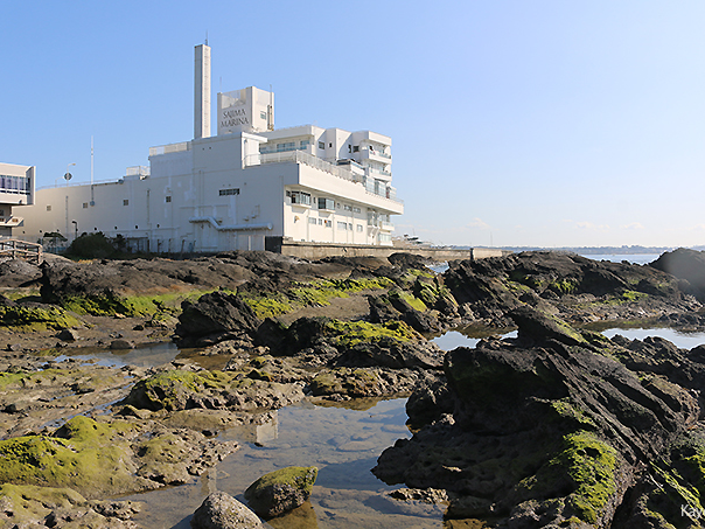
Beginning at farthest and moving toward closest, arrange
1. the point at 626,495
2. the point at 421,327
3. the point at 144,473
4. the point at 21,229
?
the point at 21,229
the point at 421,327
the point at 144,473
the point at 626,495

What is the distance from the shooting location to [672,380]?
10.4m

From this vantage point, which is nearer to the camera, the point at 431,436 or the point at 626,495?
the point at 626,495

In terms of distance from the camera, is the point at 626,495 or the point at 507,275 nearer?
the point at 626,495

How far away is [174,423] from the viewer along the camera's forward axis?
841cm

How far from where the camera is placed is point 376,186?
70.9 m

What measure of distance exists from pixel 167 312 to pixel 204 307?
5679mm

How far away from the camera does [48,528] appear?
4905 mm

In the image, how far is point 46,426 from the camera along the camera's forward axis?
791 centimetres

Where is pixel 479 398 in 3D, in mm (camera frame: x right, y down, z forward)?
(1845, 1954, 7343)

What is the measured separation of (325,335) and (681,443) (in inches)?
387

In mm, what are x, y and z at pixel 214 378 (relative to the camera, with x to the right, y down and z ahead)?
(-2833, 2344, 10365)

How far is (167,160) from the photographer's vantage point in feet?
185

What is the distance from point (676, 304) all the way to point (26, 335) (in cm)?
3285

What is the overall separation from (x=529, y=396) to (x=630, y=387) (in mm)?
1593

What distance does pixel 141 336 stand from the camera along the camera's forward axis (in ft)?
56.5

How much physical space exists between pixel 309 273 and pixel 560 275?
17694mm

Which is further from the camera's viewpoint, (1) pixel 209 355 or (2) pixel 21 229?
(2) pixel 21 229

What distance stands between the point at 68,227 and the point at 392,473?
66.8 metres

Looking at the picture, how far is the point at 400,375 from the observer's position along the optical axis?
1167 centimetres

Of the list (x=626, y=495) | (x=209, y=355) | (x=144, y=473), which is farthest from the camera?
(x=209, y=355)

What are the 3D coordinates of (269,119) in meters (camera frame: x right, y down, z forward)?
(-12.00, -20.83, 72.75)

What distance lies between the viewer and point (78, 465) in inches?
243
